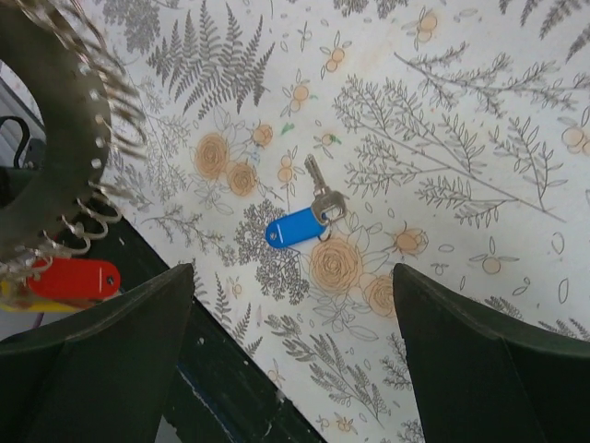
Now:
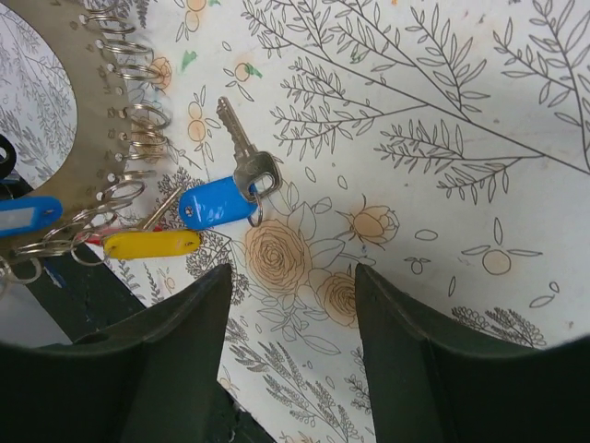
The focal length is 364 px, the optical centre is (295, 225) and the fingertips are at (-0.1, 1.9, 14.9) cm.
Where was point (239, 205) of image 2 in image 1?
[313, 227]
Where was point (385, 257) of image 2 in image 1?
[418, 263]
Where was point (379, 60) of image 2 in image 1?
[421, 140]
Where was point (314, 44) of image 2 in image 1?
[380, 128]
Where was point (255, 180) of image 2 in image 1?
[327, 210]
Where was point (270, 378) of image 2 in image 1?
[315, 366]
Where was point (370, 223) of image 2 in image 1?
[408, 240]
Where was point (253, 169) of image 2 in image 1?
[327, 202]
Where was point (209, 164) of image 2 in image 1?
[291, 198]
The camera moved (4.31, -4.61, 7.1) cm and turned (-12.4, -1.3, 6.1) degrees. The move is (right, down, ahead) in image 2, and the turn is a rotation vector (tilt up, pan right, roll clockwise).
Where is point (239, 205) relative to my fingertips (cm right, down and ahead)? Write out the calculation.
Same point in image 1: (313, 227)
Lens distortion: small
With the camera's turn undone = (313, 227) rotated by (12.4, 1.3, -6.1) degrees = (318, 145)
Parallax in x = 318 - 239 = 79 px
Pixels from centre = 318 - 295 = 23 px
Depth = (focal length · move right - pixels from centre · move ahead) / parallax = (364 · 4.31 - 23 · 7.1) / 79 = (1568.84 - 163.3) / 79 = 1405.54 / 79 = 17.8 cm
Right of the camera = (x - centre x) · depth / focal length = (239 - 295) · 17.8 / 364 = -2.7 cm
Down from the camera = (y - centre y) · depth / focal length = (205 - 225) · 17.8 / 364 = -1.0 cm
From the fingertips = (right, down, depth) - fingertips = (-2.7, -1.0, 17.8) - (-0.1, 1.9, 14.9) = (-2.6, -2.9, 2.9) cm
If I closed now, would that point be between the fingertips? no
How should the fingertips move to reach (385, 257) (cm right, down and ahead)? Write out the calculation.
Same point in image 1: (418, 263)
Lens distortion: small
With the camera's turn undone = (418, 263) rotated by (12.4, 1.3, -6.1) degrees = (427, 170)
Parallax in y = 170 - 257 = -87 px
Pixels from centre = 170 - 225 = -55 px
Depth = (focal length · move down - pixels from centre · move ahead) / parallax = (364 · (-4.61) - (-55) · 7.1) / (-87) = (-1678.04 - (-390.5)) / (-87) = -1287.54 / (-87) = 14.8 cm
Right of the camera = (x - centre x) · depth / focal length = (385 - 295) · 14.8 / 364 = 3.7 cm
Down from the camera = (y - centre y) · depth / focal length = (257 - 225) · 14.8 / 364 = 1.3 cm
From the fingertips = (right, down, depth) - fingertips = (3.7, 1.3, 14.8) - (-0.1, 1.9, 14.9) = (3.8, -0.6, -0.1) cm
If I closed now, would that point be between the fingertips? maybe
